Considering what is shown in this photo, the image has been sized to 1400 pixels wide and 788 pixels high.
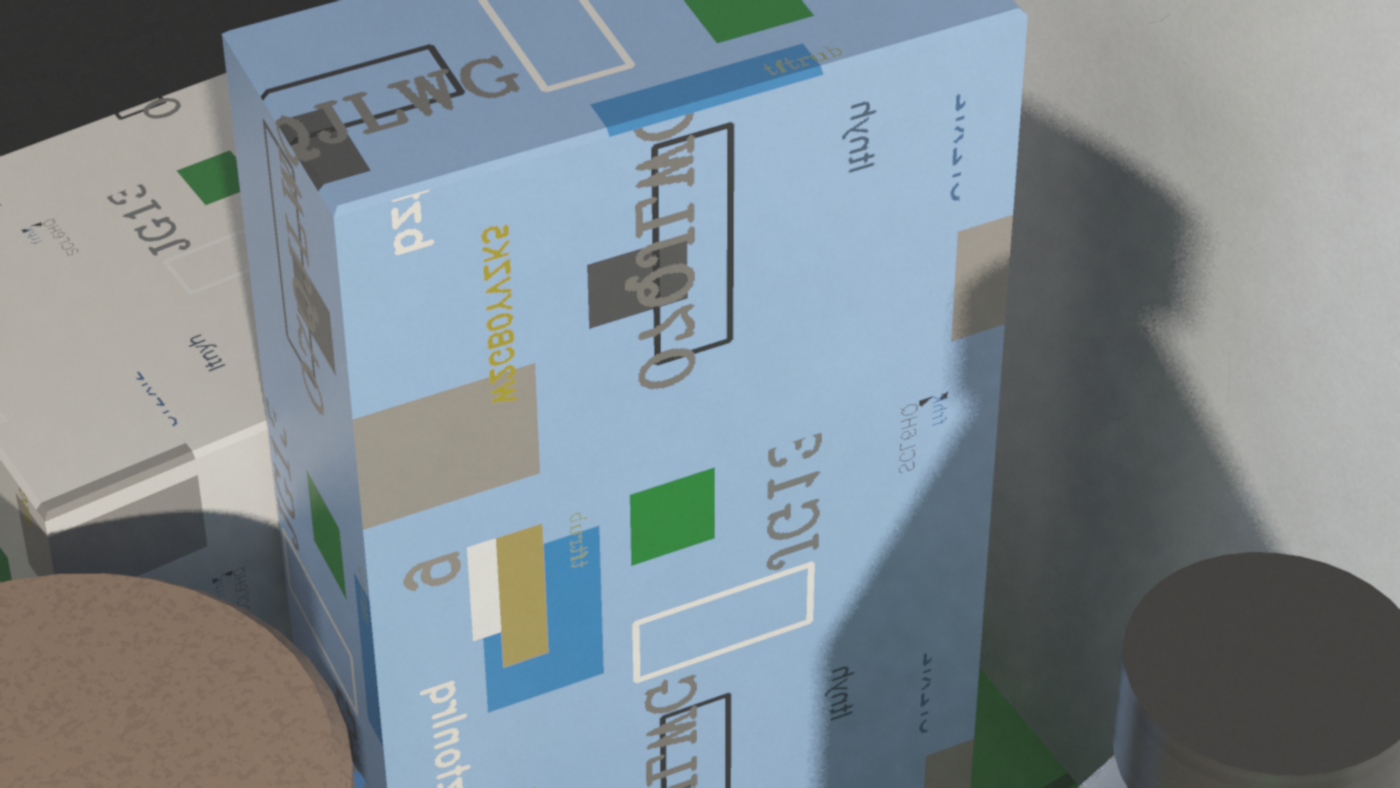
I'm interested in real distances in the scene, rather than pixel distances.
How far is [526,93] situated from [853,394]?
67 mm

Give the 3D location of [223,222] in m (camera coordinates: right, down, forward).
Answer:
(-0.066, -0.024, 0.497)

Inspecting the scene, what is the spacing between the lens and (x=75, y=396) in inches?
18.53

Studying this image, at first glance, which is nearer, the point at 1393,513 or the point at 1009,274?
the point at 1393,513

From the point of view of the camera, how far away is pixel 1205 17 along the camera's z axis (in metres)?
0.455

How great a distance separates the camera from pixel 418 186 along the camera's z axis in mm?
401

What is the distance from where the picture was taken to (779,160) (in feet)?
1.384

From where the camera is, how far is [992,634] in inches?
22.75

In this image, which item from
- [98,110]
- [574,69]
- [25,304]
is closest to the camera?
[574,69]

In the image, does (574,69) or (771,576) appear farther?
(771,576)

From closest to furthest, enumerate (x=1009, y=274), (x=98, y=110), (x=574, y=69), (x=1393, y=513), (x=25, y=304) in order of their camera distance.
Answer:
(x=574, y=69) → (x=1393, y=513) → (x=25, y=304) → (x=1009, y=274) → (x=98, y=110)

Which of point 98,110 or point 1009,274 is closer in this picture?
point 1009,274

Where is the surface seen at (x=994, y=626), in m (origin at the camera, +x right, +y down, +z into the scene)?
(0.048, 0.038, 0.576)

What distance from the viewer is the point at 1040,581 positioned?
0.555 meters

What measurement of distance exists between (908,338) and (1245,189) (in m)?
0.049

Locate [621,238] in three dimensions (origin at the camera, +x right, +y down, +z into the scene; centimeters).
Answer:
(-0.9, -1.8, 41.9)

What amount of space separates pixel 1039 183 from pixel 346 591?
4.87 inches

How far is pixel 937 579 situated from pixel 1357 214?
0.082m

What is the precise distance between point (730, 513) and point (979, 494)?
39 mm

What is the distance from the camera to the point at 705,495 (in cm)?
45.4

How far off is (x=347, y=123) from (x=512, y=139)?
19 millimetres

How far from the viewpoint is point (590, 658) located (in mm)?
464

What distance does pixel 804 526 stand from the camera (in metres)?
0.466
